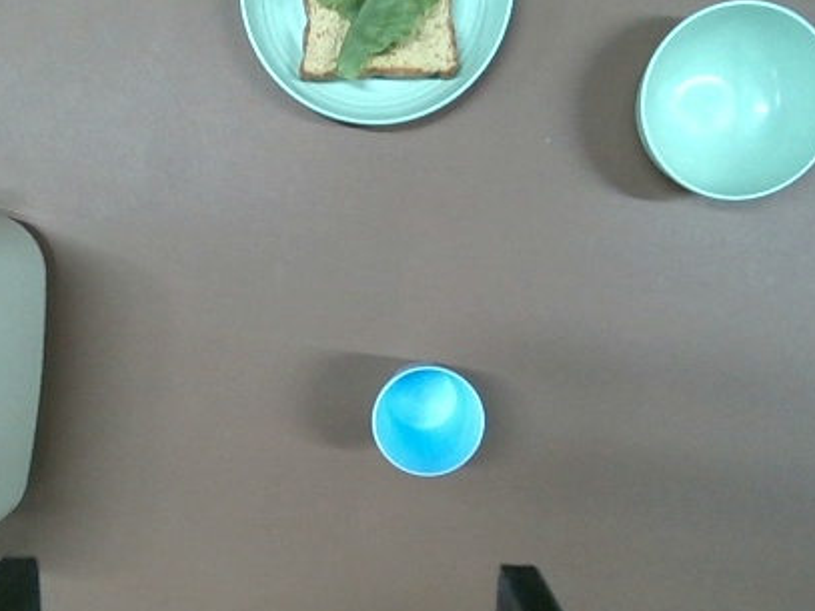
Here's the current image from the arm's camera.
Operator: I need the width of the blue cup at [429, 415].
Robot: 8.0 centimetres
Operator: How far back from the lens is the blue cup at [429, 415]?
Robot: 60.0 centimetres
